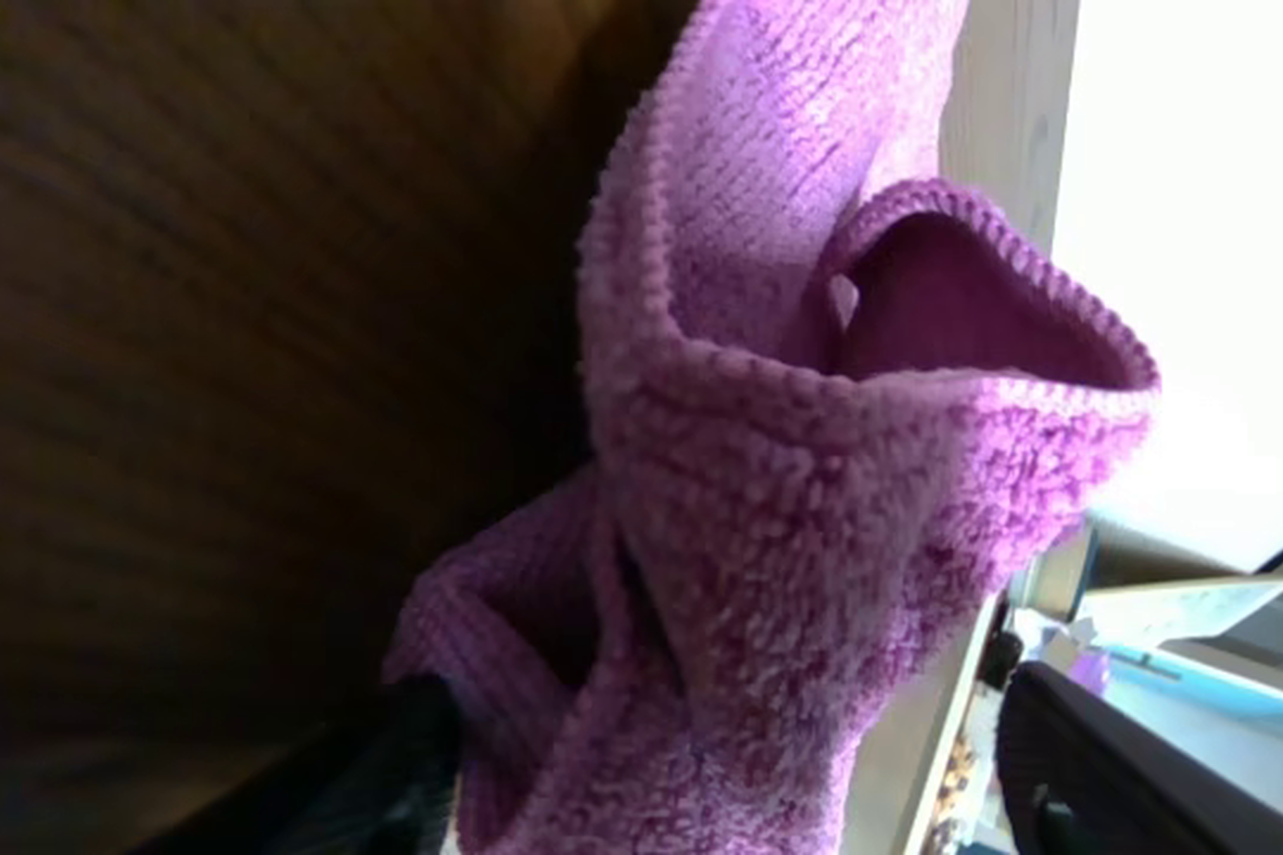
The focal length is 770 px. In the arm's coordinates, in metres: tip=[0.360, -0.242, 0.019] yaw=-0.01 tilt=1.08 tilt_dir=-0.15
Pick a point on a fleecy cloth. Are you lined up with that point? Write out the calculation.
Fleecy cloth: at (873, 393)
Where the gripper would land if lowered vertically: (705, 701)
Gap right in the picture ≈ 0.003 m
Gap up in the picture ≈ 0.047 m
Picture right, in the arm's axes = (cos(yaw), sin(yaw)) = (cos(-0.01), sin(-0.01)) = (1.000, -0.010)
Picture up, in the arm's axes = (-sin(yaw), cos(yaw)) = (0.010, 1.000)
Move = gap right × picture right + gap up × picture up = 0.003 × (1.000, -0.010) + 0.047 × (0.010, 1.000) = (0.003, 0.047) m
New position = tip + move = (0.360, -0.242) + (0.003, 0.047) = (0.363, -0.195) m
Length of the move = √(0.003² + 0.047²) = 0.047 m
Lined up (within 0.02 m)? 0.047 ≥ 0.02, so no
